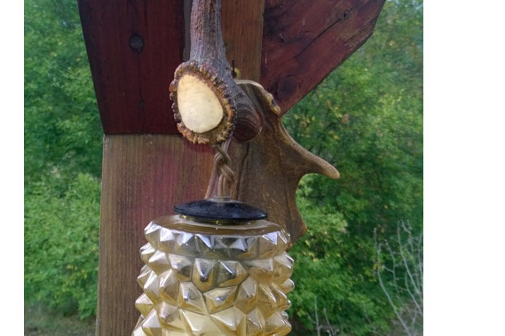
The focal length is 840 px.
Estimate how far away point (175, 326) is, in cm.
78.9
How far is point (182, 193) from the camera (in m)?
0.982
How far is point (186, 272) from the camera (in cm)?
78.1
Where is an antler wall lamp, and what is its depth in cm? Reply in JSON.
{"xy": [216, 252], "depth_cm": 77.7}
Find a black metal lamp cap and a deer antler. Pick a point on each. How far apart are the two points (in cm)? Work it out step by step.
Black metal lamp cap: at (220, 210), depth ≈ 79.7 cm
Deer antler: at (207, 60), depth ≈ 80.2 cm
Difference in the image plane ≈ 14.4 cm
Depth difference = 80.2 - 79.7 = 0.5 cm
Total distance = √(difference in the image plane² + depth difference²) = √(14.4² + 0.5²) = 14.4 cm
